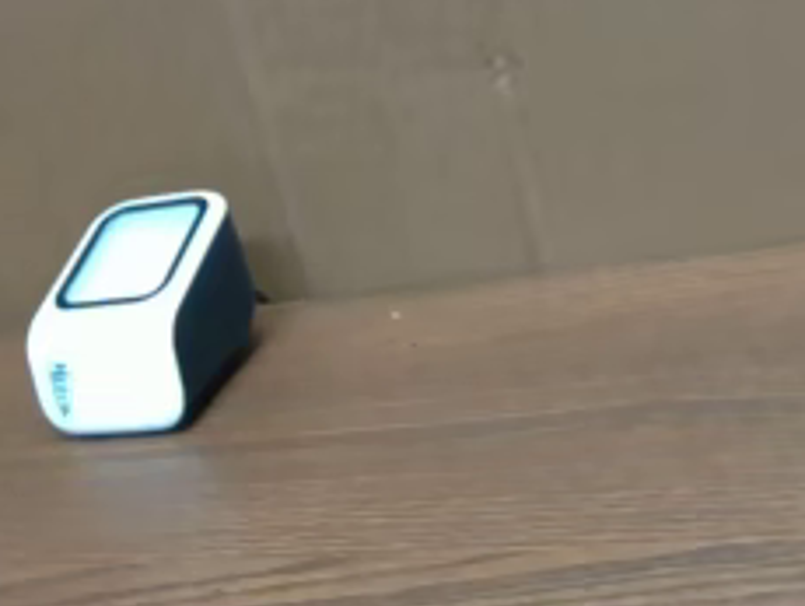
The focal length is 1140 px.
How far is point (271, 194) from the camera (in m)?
0.68
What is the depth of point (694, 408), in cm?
48.7
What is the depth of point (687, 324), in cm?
55.9
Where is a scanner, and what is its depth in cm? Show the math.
Location: (131, 313)
Edge pixels: (30, 336), (258, 298)
Size in pixels = sqrt((258 - 30)**2 + (336 - 298)**2) = 231 px
True size ~ 12.4 cm
Depth = focal length * true size / size in pixels = 1140 * 12.4 / 231 = 61.2 cm
